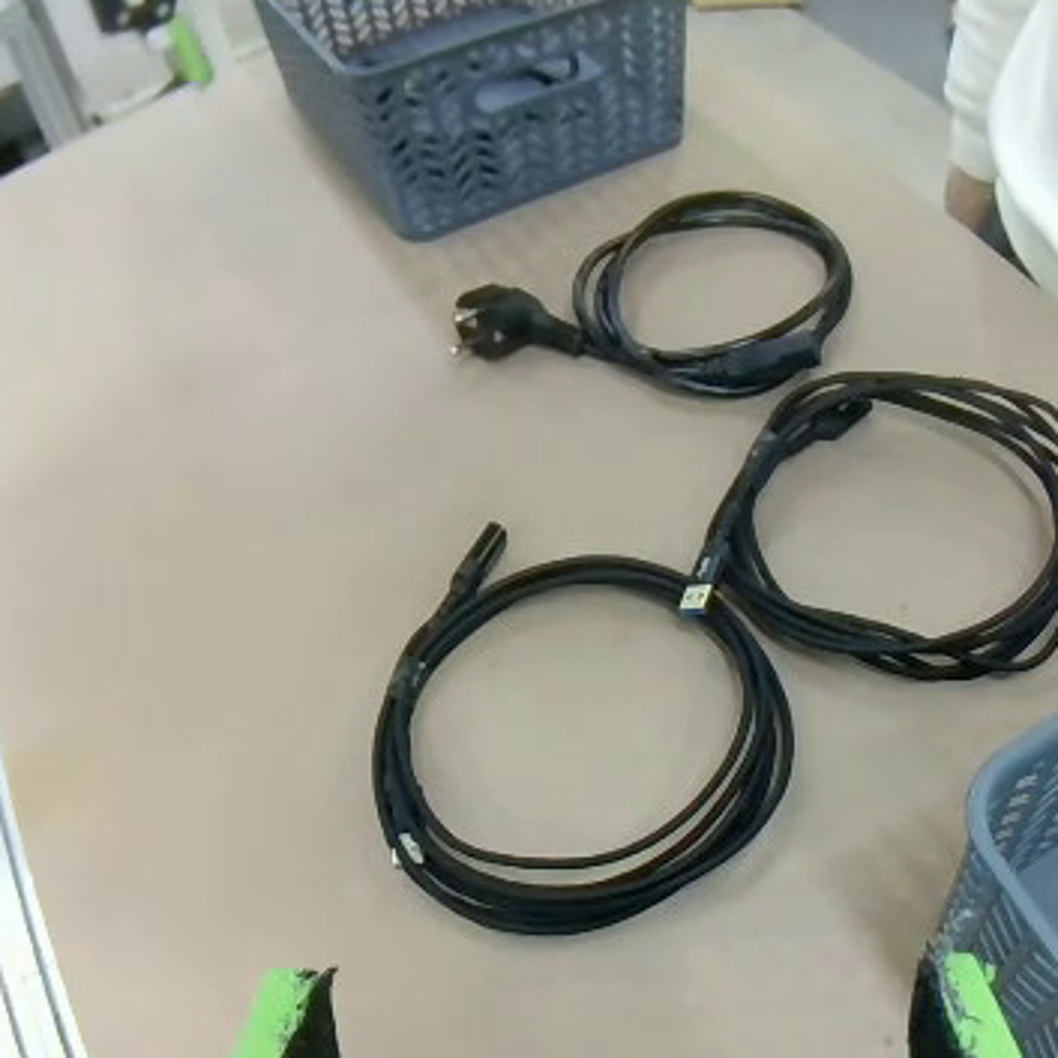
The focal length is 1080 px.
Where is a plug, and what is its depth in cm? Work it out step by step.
Location: (496, 319)
Edge pixels: (457, 322), (564, 322)
Size in pixels = 564 - 457 = 107 px
True size: about 5.6 cm
Distance from the camera = focal length * true size / size in pixels = 1080 * 5.6 / 107 = 56.5 cm
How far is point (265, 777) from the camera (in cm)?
44.2
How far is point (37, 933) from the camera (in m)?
0.56
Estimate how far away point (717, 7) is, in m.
3.01
